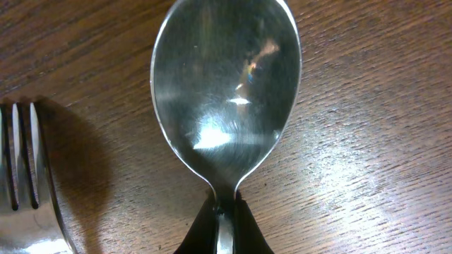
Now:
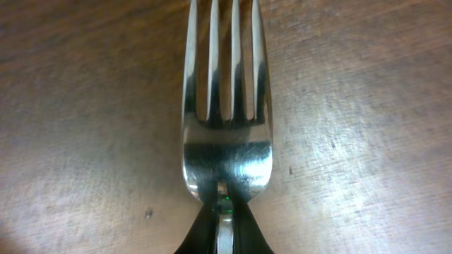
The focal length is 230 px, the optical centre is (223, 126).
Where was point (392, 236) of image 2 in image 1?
out of view
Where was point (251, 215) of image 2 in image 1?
on the gripper
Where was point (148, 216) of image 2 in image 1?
out of view
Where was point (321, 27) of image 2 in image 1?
[132, 142]
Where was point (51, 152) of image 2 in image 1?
out of view
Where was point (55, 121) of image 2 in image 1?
out of view
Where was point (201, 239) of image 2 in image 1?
on the gripper
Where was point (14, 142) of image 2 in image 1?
out of view
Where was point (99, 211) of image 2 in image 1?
out of view
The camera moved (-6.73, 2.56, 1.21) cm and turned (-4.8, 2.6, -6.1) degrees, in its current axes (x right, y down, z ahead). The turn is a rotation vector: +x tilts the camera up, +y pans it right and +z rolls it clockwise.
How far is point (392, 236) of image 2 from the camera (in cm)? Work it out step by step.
Same point in image 1: out of view, so can't triangulate
Estimated depth ≈ 12.0 cm
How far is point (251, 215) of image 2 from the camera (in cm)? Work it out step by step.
Same point in image 1: it moves with the camera, so can't triangulate
Estimated depth ≈ 7.7 cm
